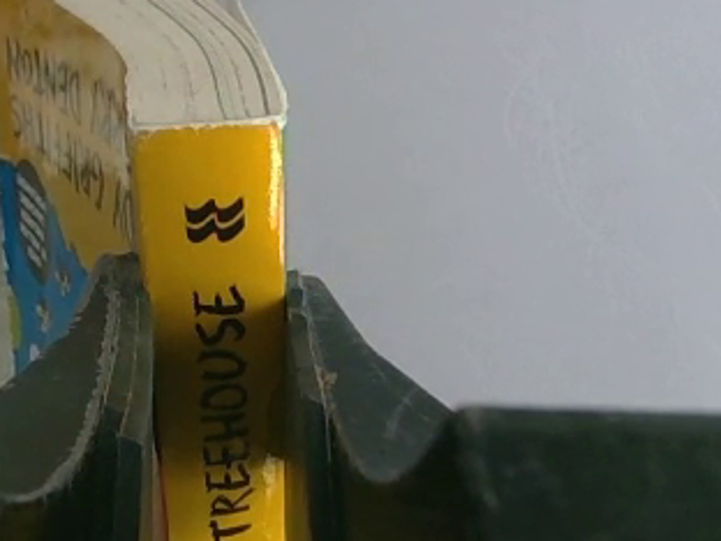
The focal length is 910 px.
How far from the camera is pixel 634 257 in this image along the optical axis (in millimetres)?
718

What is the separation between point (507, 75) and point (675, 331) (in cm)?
23.7

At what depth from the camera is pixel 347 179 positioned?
80.0cm

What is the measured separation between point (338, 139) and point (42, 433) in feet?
2.417

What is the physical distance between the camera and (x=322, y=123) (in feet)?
2.662

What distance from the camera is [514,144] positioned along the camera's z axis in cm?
75.3

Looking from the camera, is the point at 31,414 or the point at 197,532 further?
the point at 197,532

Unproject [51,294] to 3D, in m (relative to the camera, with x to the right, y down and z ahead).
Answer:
(-0.063, 0.005, 0.182)

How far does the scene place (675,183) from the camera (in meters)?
0.710

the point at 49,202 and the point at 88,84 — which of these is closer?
the point at 88,84

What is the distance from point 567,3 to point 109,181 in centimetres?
67.0

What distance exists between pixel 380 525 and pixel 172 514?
8.7 cm

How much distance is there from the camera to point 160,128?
114mm

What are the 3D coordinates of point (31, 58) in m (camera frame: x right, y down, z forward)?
(-0.062, -0.040, 0.162)

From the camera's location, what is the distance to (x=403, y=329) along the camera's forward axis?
0.776 meters

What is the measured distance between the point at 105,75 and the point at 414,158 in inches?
25.75

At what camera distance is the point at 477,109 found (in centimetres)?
76.4

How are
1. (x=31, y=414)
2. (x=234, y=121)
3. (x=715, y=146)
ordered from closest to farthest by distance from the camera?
(x=31, y=414), (x=234, y=121), (x=715, y=146)

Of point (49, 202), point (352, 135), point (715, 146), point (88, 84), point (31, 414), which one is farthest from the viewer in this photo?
point (352, 135)

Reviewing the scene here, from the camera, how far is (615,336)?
0.720m

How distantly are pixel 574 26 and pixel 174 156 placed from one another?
0.679 m

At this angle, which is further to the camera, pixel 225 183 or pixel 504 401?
pixel 504 401

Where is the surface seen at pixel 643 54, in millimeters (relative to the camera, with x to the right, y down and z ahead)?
(218, -169, 722)
